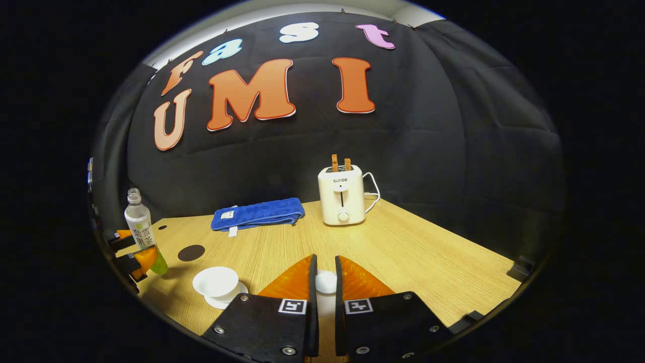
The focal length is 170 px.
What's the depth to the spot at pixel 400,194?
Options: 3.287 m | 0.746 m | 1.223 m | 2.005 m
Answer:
0.746 m
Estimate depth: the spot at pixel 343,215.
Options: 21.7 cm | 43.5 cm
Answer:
43.5 cm
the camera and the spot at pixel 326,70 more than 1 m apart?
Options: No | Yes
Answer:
No
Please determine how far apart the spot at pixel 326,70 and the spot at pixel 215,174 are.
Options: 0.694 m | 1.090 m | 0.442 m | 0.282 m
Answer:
0.694 m
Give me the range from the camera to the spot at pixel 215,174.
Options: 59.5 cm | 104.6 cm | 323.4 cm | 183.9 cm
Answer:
59.5 cm
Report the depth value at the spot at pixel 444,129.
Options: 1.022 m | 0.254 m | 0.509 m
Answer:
0.509 m
